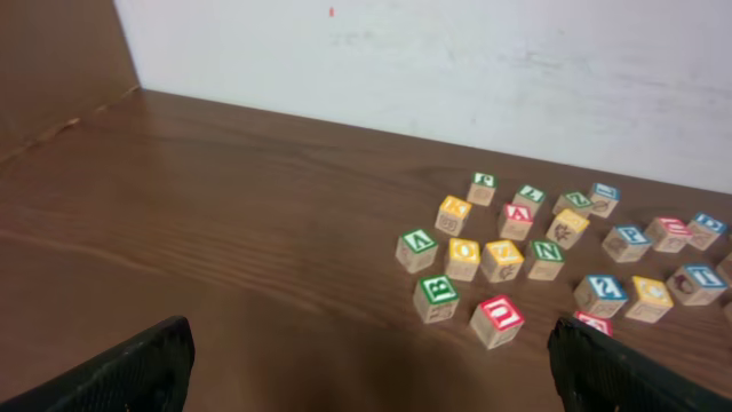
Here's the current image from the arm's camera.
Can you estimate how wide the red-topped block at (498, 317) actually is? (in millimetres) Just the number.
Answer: 43
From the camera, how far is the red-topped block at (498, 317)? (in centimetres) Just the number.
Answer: 32.0
